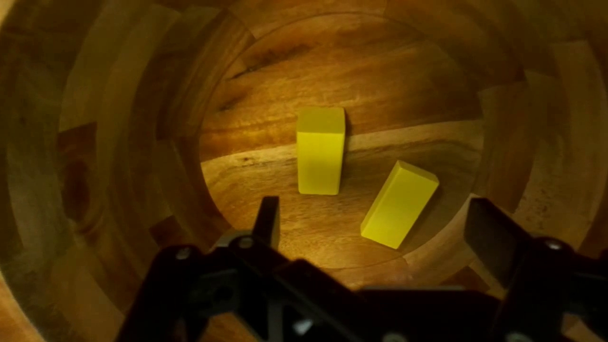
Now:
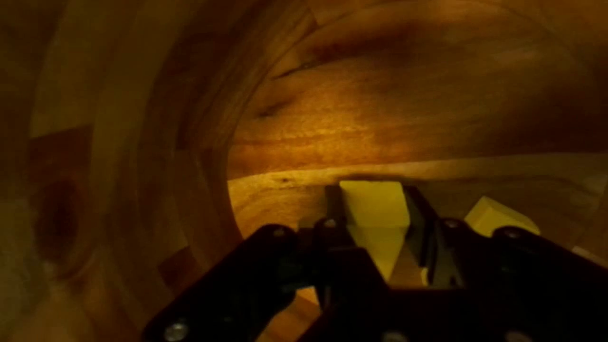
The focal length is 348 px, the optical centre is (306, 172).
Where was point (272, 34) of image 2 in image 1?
[221, 48]
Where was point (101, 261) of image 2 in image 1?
[108, 222]
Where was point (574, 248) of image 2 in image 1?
[470, 194]
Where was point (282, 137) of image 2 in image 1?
[239, 124]
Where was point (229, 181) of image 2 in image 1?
[201, 163]
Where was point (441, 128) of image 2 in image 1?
[359, 109]
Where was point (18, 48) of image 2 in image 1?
[53, 75]
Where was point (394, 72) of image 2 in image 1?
[318, 69]
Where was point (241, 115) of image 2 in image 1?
[205, 110]
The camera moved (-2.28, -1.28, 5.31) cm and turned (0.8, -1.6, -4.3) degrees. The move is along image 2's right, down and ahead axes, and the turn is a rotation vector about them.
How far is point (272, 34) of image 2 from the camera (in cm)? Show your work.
Match in image 1: (221, 48)
Lens distortion: small
With the camera's turn undone = (221, 48) rotated by (-0.8, 1.6, 4.3) degrees = (241, 49)
Parallax in x = 241 − 272 = -31 px
Pixels from centre = 241 − 306 = -65 px
Depth = (focal length × move right − pixels from centre × move ahead) ÷ parallax = (348 × (-2.28) − (-65) × 5.31) ÷ (-31) = (-793.44 − (-345.15)) ÷ (-31) = -448.29 ÷ (-31) = 14.5 cm
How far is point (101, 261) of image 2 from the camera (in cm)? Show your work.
Match in image 1: (108, 222)
Lens distortion: small
With the camera's turn undone = (108, 222) rotated by (-0.8, 1.6, 4.3) degrees = (117, 212)
Parallax in y = 212 − 261 = -49 px
Pixels from centre = 212 − 172 = 40 px
Depth = (focal length × move down − pixels from centre × move ahead) ÷ parallax = (348 × (-1.28) − 40 × 5.31) ÷ (-49) = (-445.44 − 212.4) ÷ (-49) = -657.84 ÷ (-49) = 13.4 cm
